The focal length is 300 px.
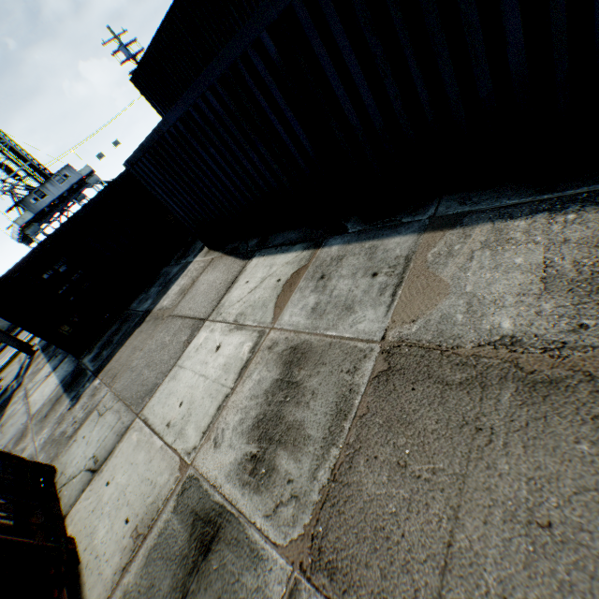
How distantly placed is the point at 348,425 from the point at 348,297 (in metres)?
1.71

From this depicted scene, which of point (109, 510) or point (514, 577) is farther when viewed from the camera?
point (109, 510)

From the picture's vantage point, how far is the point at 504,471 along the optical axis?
1994 millimetres

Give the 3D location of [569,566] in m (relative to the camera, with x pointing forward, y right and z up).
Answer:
(1.60, 1.44, -1.43)

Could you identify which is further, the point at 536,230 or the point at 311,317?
the point at 311,317

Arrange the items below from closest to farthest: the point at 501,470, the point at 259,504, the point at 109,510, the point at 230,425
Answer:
the point at 501,470 < the point at 259,504 < the point at 230,425 < the point at 109,510

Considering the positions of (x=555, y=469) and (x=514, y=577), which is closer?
(x=514, y=577)

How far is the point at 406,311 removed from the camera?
10.9ft

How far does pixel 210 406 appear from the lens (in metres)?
4.24

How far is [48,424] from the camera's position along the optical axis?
7.55 metres

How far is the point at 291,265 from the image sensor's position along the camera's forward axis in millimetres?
5500

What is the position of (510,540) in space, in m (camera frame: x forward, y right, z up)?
(1.78, 1.25, -1.43)

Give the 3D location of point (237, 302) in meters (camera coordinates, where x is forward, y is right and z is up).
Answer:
(5.80, -1.21, -0.06)

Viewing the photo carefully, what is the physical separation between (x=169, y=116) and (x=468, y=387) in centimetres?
647

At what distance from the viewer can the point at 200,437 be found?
3939 mm

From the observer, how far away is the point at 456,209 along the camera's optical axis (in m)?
3.90

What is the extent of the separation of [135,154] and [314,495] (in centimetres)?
801

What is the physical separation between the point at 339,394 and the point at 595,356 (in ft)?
6.70

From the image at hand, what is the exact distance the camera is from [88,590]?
339 cm

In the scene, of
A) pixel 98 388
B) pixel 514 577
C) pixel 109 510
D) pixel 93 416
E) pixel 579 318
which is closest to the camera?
pixel 514 577

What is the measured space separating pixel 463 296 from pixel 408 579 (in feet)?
7.67

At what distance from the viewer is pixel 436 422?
242 centimetres

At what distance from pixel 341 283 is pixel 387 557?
302cm
